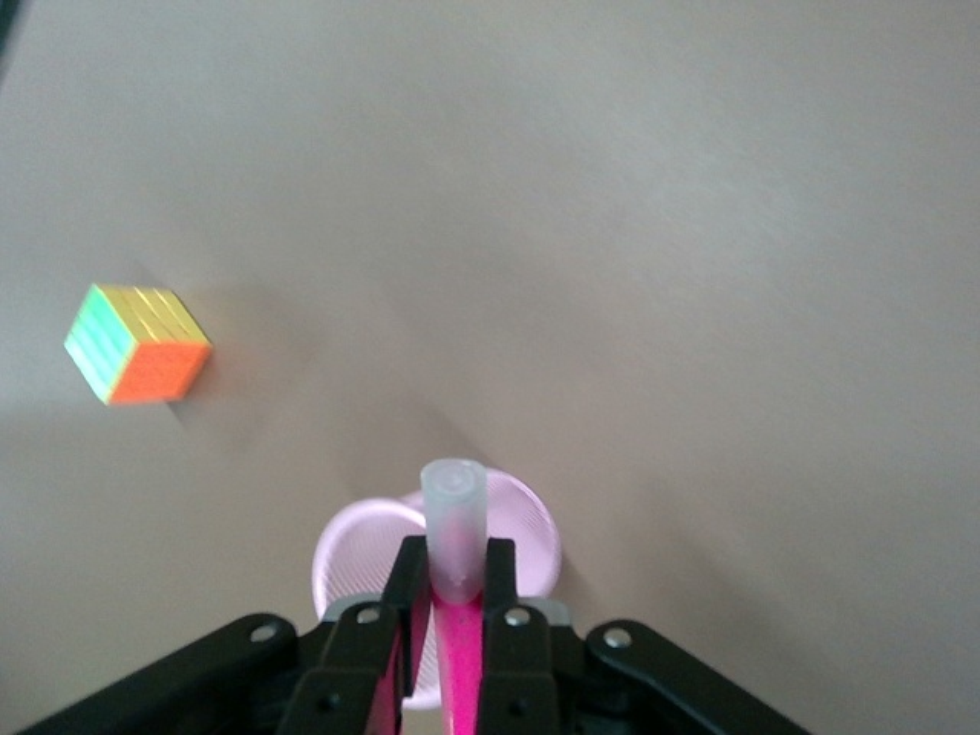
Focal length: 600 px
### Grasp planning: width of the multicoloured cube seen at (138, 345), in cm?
I'd say 10.0 centimeters.

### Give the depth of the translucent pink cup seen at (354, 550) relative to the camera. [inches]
I'd estimate 11.5 inches.

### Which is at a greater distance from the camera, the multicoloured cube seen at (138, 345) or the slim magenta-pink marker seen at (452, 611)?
The multicoloured cube is more distant.

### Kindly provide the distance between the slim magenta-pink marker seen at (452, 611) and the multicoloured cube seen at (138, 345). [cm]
About 34.3 centimeters.

